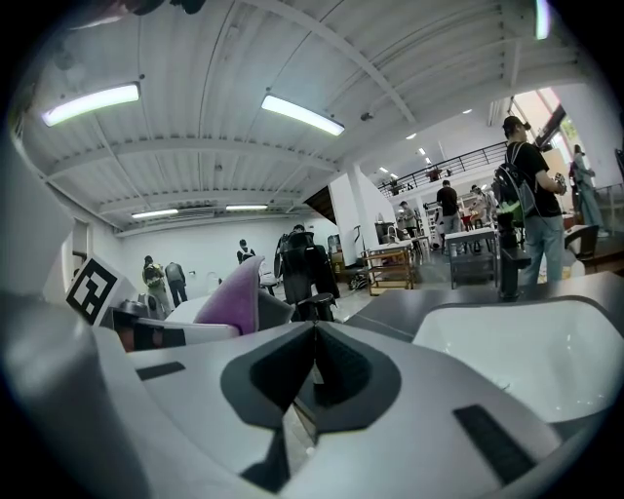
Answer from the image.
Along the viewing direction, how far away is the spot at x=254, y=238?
About 4.69m.

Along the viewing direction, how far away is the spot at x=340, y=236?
About 3.71m.

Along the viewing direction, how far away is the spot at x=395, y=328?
About 0.28m.

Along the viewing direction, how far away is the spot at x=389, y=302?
About 0.42m.

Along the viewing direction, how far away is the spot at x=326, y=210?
About 4.98m.

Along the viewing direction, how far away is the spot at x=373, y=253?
About 2.74m.

